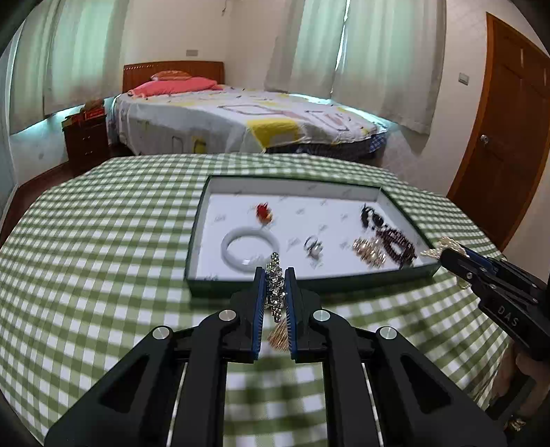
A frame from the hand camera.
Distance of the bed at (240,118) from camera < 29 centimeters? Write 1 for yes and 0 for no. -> 0
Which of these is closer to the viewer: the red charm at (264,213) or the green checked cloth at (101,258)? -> The green checked cloth, by the look of it.
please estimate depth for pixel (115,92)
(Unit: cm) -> It's about 139.9 centimeters away.
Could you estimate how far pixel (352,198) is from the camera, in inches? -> Close to 15.7 inches.
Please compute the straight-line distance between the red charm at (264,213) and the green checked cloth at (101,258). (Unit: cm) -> It's about 24.0 centimeters.
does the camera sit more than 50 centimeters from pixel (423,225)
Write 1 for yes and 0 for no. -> 0
